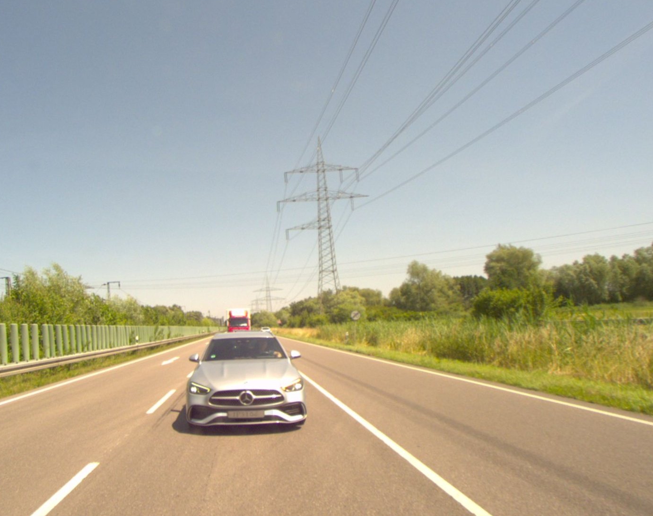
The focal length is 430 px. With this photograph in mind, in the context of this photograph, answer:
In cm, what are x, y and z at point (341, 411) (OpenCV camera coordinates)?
(23, 289, 798)

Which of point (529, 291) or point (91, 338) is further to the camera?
point (529, 291)

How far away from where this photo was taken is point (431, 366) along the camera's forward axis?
15.0 m

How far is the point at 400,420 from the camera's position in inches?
287

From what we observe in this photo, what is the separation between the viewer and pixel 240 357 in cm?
931

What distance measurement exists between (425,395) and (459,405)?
1342 millimetres

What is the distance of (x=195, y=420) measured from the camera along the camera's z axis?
553 cm

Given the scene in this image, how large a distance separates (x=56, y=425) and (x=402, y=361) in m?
13.1

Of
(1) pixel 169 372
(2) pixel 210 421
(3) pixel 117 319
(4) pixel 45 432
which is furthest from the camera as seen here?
(3) pixel 117 319

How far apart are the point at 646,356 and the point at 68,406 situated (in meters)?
12.5

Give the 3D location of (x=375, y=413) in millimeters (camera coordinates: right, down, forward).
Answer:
(835, 2844, 7877)

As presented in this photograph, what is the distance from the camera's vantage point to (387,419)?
24.0 ft

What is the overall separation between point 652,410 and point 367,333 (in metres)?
24.1

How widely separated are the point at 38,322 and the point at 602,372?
64.2 feet

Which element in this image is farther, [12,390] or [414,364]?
[414,364]

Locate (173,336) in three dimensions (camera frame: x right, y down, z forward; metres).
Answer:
(-15.42, 7.60, 40.44)

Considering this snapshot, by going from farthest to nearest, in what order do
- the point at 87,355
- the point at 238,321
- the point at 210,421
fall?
the point at 238,321 > the point at 87,355 > the point at 210,421

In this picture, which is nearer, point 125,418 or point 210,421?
point 210,421

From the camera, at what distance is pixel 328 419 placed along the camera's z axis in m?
7.34

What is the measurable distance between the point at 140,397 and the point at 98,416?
2.13m

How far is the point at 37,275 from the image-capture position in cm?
2325

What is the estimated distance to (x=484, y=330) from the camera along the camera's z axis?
1546 cm

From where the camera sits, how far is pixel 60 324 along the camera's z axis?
1800cm
